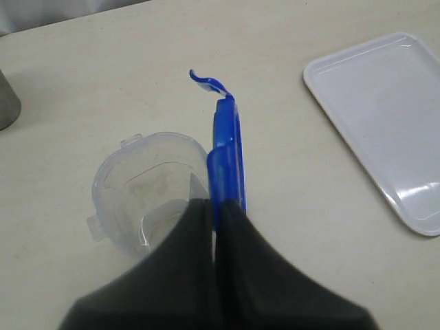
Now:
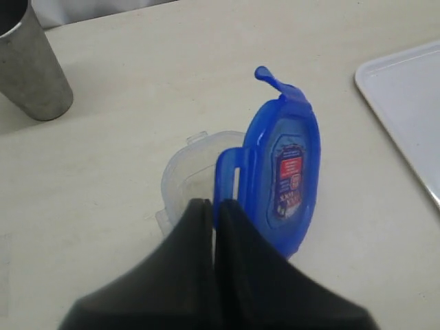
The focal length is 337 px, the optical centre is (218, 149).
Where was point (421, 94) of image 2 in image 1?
[366, 89]
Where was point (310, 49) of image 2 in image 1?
[260, 49]
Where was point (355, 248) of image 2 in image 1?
[306, 240]
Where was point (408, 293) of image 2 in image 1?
[357, 280]
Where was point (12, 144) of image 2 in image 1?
out of view
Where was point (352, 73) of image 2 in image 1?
[300, 71]
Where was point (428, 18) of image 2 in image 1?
[371, 16]
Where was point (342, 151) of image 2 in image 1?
[292, 147]
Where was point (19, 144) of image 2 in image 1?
out of view
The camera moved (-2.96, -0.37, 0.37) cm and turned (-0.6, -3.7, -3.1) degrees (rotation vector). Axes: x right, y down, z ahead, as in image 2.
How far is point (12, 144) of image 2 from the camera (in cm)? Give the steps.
Match in image 1: out of view, so can't triangulate
Depth ≈ 41.6 cm
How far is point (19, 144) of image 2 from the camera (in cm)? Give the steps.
Match in image 1: out of view, so can't triangulate
Depth ≈ 41.7 cm
